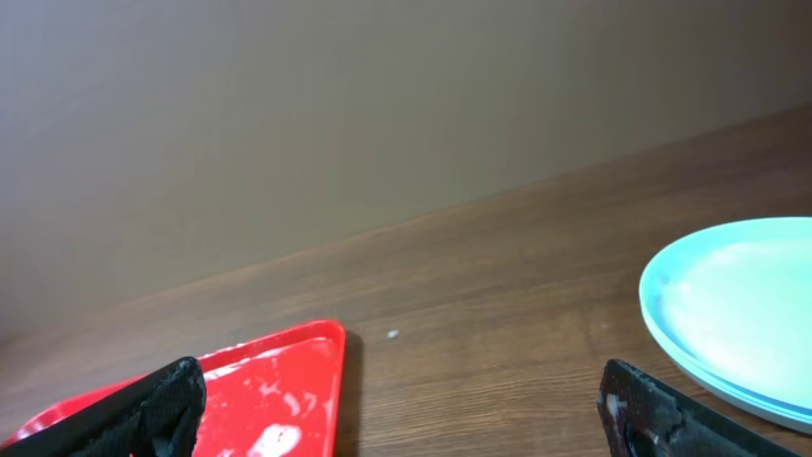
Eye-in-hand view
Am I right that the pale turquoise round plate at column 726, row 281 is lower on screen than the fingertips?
no
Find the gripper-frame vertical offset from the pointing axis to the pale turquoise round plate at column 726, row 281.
103mm down
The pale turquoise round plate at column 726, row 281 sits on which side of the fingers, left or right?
right
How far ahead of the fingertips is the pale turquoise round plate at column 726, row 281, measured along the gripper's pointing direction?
about 207mm
